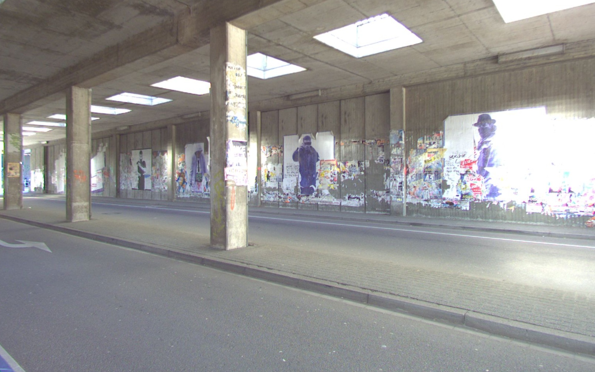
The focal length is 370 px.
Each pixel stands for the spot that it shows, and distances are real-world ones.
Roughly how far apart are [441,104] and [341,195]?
497 centimetres

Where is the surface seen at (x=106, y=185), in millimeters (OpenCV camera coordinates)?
(-14521, -75, 27221)

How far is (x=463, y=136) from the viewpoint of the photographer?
1200 centimetres

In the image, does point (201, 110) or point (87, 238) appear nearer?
point (87, 238)

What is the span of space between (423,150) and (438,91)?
6.49 ft

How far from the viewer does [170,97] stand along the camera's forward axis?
50.7 ft

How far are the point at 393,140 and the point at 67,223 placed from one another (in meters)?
11.0

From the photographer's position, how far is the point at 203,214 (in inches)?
604

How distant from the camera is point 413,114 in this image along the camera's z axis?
12981 millimetres

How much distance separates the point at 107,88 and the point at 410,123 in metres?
11.3

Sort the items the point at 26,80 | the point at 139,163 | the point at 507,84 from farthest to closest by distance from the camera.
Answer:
the point at 139,163 > the point at 26,80 > the point at 507,84

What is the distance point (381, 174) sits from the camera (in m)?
13.8

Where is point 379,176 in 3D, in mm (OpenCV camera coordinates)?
(3047, -331, 13856)

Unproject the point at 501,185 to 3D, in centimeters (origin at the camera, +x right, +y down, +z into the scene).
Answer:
(615, -4, 1144)

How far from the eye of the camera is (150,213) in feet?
52.7

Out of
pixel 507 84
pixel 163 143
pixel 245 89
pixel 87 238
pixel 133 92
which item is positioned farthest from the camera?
pixel 163 143

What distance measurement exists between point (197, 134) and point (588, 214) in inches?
675

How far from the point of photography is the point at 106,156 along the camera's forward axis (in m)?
27.3

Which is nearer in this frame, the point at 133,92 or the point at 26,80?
the point at 26,80

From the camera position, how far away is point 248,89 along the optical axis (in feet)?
23.2

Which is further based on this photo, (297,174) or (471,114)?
(297,174)

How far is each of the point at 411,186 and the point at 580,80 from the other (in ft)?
17.8

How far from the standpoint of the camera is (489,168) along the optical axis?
1163 centimetres
